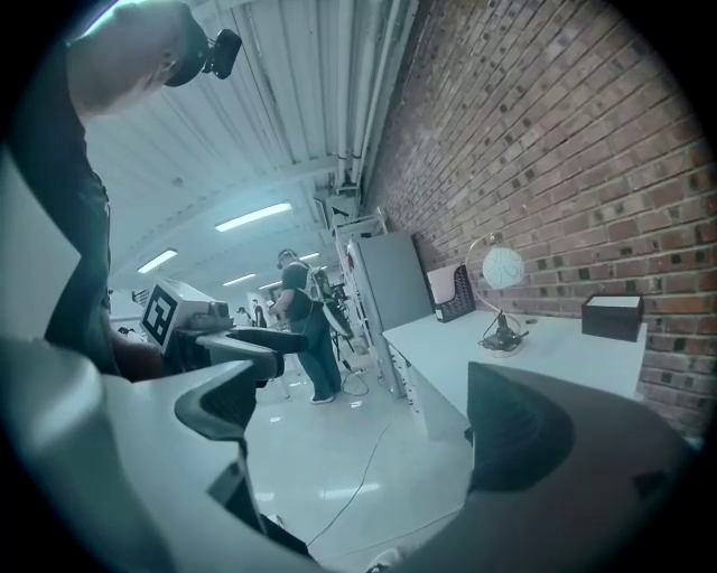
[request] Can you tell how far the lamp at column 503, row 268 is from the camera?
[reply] Roughly 0.40 m.
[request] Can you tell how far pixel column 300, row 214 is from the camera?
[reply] Roughly 3.16 m.
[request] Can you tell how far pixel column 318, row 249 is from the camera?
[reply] Roughly 3.82 m.
